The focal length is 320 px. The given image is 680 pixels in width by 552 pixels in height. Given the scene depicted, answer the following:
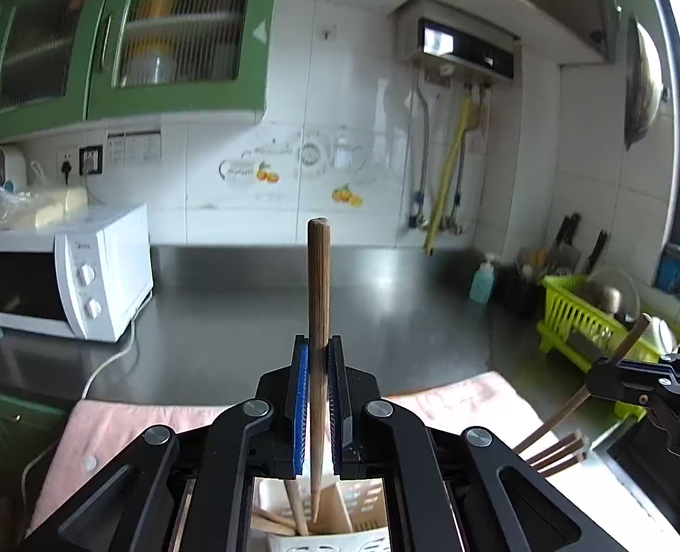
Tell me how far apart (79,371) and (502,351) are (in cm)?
93.9

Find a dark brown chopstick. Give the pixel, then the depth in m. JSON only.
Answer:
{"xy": [318, 291], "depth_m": 0.108}

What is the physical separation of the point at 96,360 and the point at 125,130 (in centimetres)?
62.3

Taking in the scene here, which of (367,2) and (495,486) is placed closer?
(495,486)

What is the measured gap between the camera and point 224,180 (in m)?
0.830

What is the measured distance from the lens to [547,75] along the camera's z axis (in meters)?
0.784

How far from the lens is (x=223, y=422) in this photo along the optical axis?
0.073m

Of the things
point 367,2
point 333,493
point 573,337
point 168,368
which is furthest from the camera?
point 367,2

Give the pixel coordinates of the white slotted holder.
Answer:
(317, 547)

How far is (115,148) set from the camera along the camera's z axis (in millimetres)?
693

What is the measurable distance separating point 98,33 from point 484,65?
3.133ft

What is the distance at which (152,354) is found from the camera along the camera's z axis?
0.554m

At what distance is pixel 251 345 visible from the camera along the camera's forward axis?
0.649 m

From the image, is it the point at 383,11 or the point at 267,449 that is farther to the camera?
the point at 383,11

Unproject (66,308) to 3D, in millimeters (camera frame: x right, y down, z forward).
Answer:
(-549, 72, 474)

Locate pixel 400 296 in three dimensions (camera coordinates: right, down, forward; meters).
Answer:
(0.186, 0.062, 0.979)

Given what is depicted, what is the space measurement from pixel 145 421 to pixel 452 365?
23.50 inches

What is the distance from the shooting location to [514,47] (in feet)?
2.371

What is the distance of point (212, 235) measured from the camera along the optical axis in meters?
0.877
